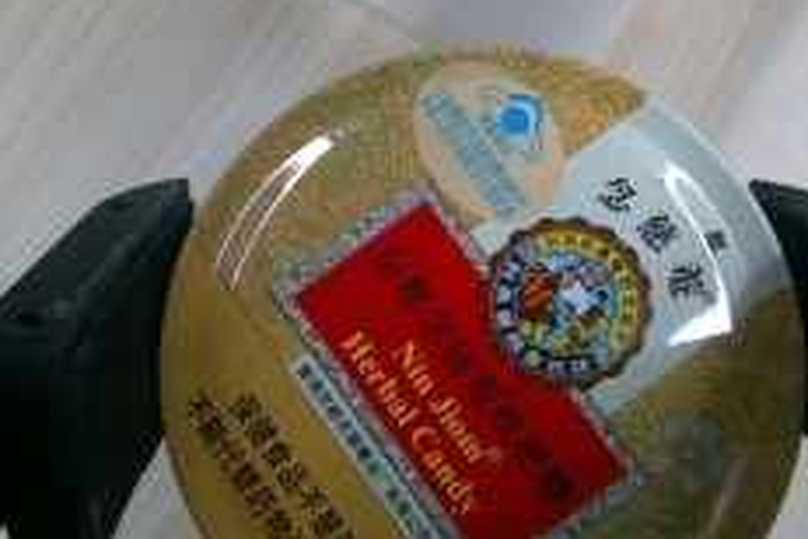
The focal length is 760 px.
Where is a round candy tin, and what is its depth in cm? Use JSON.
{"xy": [484, 355], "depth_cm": 7.5}
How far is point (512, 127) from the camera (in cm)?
7.7
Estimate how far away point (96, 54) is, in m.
0.219
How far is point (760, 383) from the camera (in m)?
0.075
